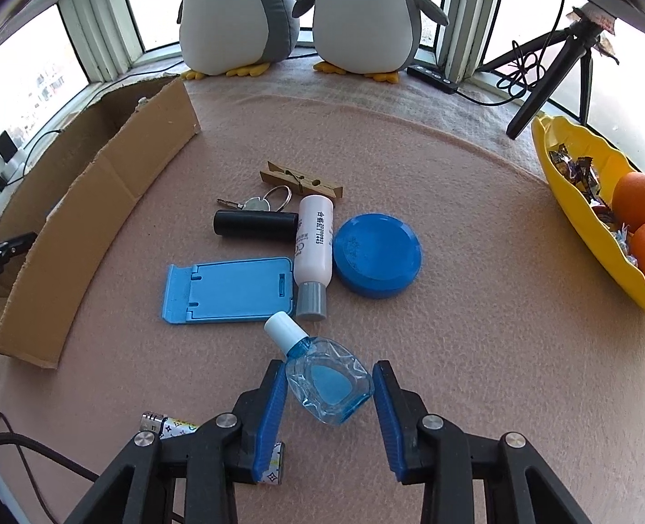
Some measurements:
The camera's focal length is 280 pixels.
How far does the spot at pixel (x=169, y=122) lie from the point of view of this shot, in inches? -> 7.5 in
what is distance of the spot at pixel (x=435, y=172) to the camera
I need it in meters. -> 0.198 m
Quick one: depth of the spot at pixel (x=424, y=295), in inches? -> 5.9 in
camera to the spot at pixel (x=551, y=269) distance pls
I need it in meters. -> 0.157 m
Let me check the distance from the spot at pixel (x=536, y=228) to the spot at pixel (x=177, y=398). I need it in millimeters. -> 272 mm
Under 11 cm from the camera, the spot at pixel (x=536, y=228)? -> nope
